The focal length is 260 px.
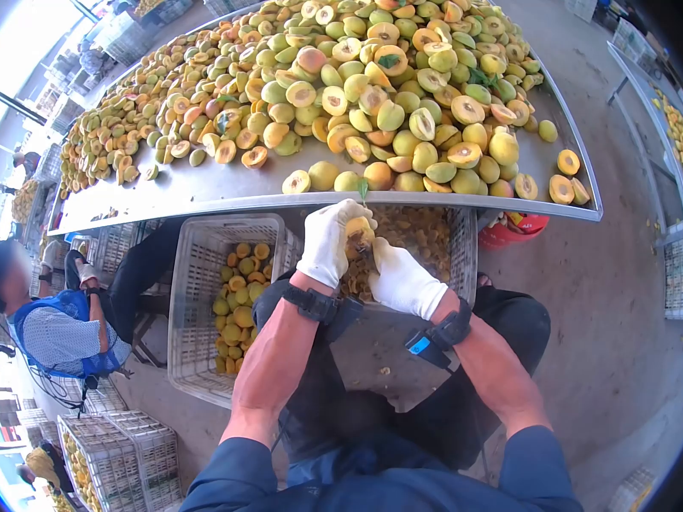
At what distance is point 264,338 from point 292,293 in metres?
0.073

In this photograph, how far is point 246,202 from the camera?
1.574ft

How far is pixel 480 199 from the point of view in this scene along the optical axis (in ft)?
1.296

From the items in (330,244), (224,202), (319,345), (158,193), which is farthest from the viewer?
(158,193)

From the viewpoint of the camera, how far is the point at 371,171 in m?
0.456

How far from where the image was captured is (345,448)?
1.220 feet

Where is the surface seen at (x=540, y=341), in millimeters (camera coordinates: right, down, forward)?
(303, 125, 295)

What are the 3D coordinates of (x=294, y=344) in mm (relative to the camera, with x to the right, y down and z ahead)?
(-61, 115, 323)

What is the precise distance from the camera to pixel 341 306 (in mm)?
356

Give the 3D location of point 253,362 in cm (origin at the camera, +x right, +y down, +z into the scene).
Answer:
(-11.4, 13.9, 31.0)

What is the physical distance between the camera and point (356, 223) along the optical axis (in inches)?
14.35

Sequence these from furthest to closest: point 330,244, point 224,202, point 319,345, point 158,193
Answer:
point 158,193 → point 224,202 → point 319,345 → point 330,244

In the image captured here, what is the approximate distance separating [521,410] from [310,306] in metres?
0.317

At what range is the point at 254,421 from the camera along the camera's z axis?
10.23 inches

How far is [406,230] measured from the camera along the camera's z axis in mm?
759

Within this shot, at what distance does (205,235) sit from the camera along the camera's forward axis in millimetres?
773

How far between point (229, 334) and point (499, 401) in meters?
0.758

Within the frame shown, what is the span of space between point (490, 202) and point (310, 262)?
0.318 metres

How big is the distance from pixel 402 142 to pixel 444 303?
29.5cm

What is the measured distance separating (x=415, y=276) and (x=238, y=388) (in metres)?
0.276

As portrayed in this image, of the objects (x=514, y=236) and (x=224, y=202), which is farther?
(x=514, y=236)

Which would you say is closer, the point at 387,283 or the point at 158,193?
the point at 387,283
